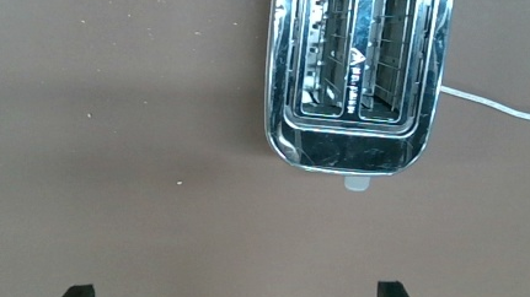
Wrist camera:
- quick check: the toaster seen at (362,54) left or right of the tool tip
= right
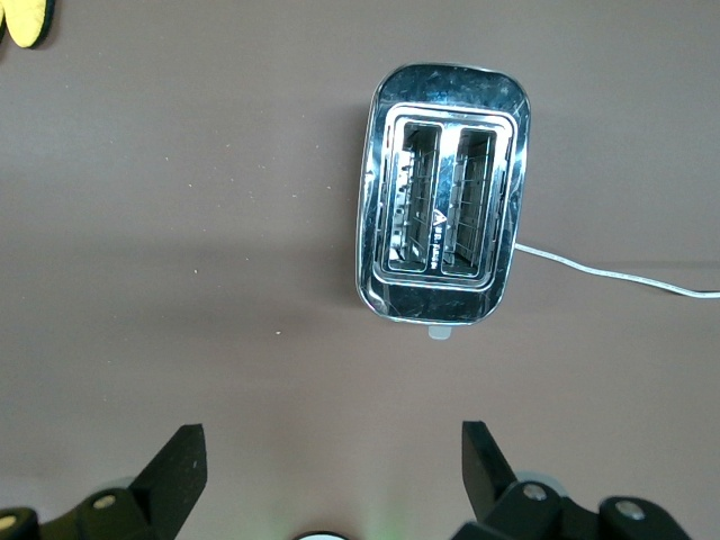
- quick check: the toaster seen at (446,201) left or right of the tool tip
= right
